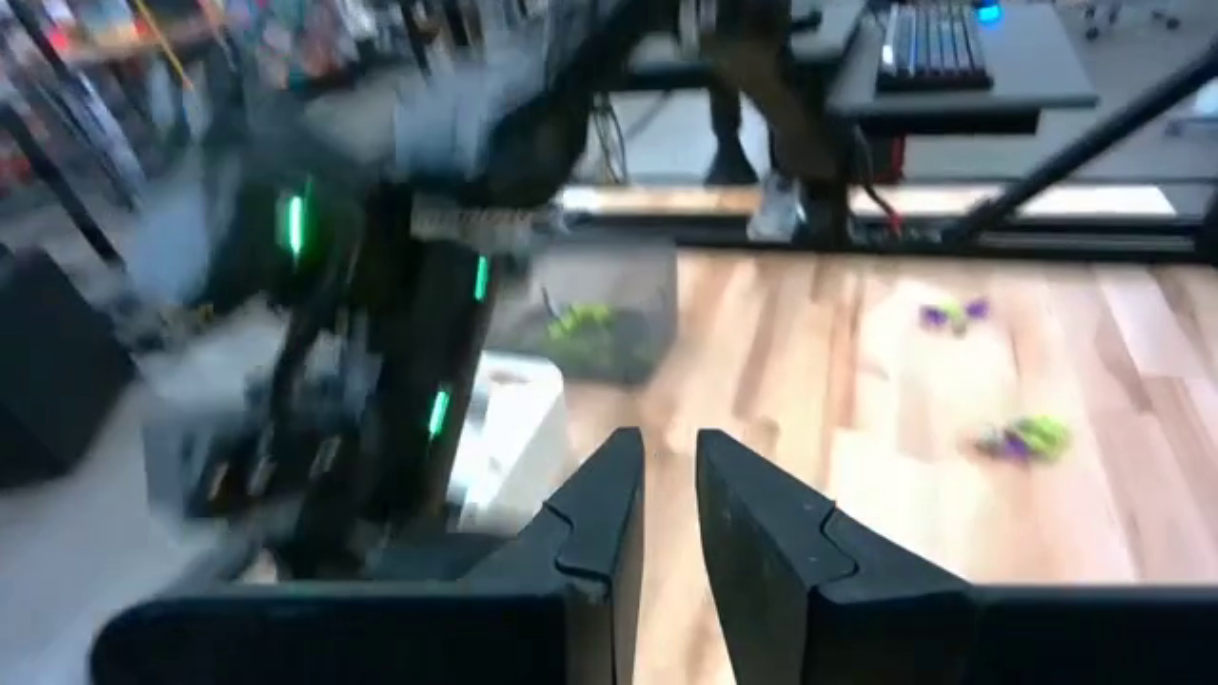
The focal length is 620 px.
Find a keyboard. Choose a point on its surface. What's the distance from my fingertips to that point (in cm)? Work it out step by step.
Where the fingertips would meet: at (671, 456), depth ≈ 11.0 cm
Keyboard: at (933, 59), depth ≈ 90.7 cm
Forward = object depth - fingertip depth = 90.7 - 11.0 = 79.7 cm
Right of the fingertips ≈ 46.3 cm
Down from the fingertips ≈ -44.7 cm
Straight-line distance = √(forward² + right² + down²) = √(79.7² + 46.3² + (-44.7)²) = 102.4 cm
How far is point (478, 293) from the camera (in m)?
0.27
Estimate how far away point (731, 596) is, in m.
0.08
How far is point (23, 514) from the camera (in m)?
1.95
